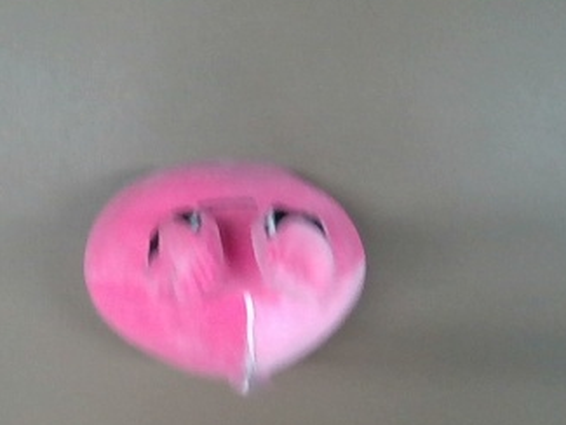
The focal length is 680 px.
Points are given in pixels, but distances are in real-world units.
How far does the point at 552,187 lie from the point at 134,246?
337 mm

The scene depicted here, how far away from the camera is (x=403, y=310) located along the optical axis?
55.2 centimetres

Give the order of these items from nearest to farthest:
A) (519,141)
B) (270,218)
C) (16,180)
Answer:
(270,218) < (16,180) < (519,141)

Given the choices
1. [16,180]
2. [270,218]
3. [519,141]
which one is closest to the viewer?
[270,218]

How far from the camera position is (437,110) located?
543 mm

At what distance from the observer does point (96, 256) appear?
1.389ft

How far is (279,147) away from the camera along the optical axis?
53.4 cm

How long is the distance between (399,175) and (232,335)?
21.2cm

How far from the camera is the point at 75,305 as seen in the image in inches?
20.74

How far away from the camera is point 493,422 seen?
565mm

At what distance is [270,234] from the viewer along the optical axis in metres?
0.374

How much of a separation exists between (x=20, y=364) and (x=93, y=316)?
0.246 feet

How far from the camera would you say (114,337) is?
53.1cm

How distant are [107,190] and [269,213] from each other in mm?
190

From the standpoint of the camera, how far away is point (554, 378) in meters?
0.567

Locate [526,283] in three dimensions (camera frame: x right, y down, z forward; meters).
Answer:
(0.192, 0.057, 0.559)

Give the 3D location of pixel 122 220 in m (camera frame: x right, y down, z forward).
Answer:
(-0.100, 0.005, 0.415)

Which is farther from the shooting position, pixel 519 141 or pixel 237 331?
pixel 519 141

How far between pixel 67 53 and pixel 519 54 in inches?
13.46

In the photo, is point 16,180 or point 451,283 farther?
point 451,283

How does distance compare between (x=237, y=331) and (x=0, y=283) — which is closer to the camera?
(x=237, y=331)

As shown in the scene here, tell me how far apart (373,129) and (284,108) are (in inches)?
2.75

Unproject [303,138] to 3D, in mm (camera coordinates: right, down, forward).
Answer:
(15, -56, 535)
